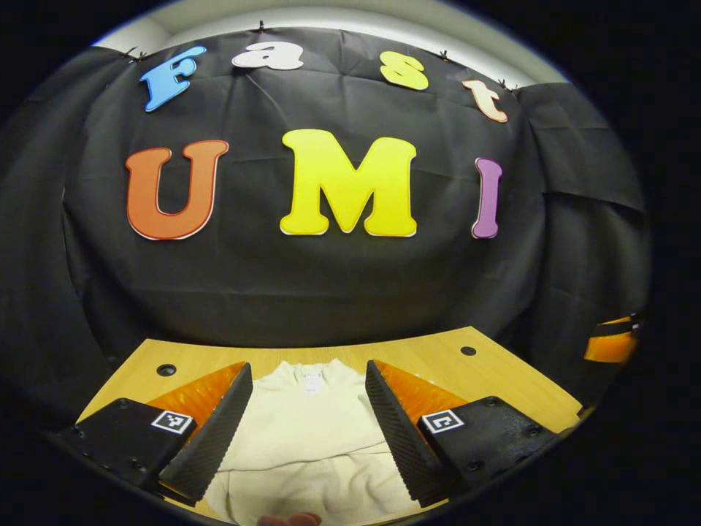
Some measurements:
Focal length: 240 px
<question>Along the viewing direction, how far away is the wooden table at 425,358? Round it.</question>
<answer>Approximately 55cm</answer>
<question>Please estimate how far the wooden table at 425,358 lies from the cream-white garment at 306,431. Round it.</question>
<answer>Approximately 38cm</answer>
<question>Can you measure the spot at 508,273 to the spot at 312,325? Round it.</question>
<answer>Approximately 73cm</answer>
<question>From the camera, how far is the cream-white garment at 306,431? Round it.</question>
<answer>Approximately 26cm</answer>
